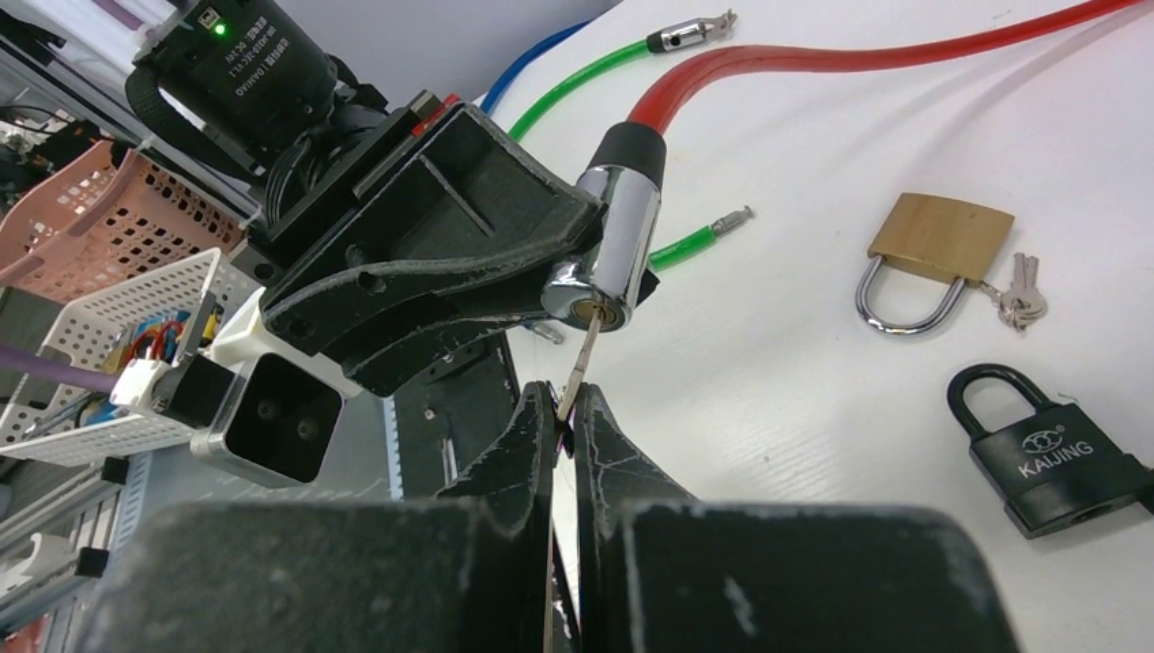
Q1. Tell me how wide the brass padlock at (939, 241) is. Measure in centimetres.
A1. 6.1 centimetres.

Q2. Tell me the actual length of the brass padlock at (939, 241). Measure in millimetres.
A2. 98 millimetres.

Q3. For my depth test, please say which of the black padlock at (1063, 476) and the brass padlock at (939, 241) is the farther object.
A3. The brass padlock.

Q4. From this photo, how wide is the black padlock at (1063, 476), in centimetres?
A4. 5.6 centimetres.

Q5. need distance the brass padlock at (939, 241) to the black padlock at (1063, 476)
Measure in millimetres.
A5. 154 millimetres.

